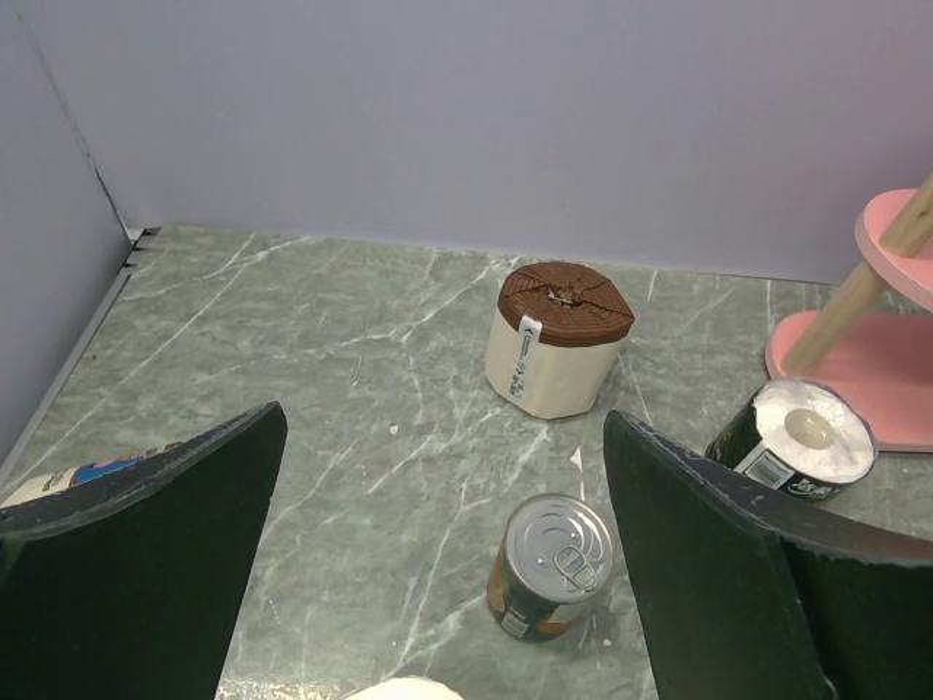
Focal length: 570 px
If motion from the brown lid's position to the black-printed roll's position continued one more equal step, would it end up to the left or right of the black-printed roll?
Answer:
right
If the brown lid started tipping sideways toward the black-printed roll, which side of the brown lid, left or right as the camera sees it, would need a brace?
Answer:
right
